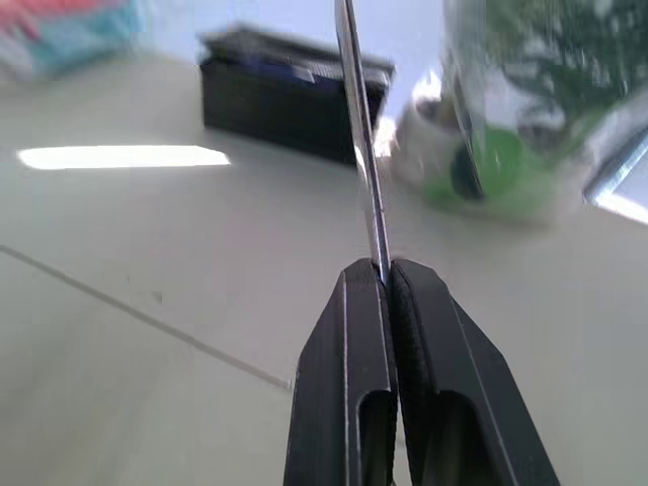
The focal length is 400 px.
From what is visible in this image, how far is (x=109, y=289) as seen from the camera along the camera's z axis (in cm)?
27.4

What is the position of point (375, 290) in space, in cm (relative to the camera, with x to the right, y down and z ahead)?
(1.1, 0.9, 7.7)

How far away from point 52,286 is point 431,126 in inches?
12.86

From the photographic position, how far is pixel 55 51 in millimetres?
476

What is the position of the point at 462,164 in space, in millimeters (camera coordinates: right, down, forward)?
(131, -71, 364)

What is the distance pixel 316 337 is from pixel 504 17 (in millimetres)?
310

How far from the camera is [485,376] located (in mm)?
61

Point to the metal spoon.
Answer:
(359, 132)

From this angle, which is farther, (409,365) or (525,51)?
(525,51)

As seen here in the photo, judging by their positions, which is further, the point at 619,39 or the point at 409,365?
the point at 619,39

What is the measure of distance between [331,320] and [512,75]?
1.049 feet

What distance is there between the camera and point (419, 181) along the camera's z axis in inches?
15.54

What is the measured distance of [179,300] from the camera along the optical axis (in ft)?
0.913

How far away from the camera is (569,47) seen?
0.929 ft

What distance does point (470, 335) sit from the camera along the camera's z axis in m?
0.066

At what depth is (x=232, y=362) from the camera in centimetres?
25.3

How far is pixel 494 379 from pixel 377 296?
0.96 inches

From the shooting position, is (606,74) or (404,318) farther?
(606,74)
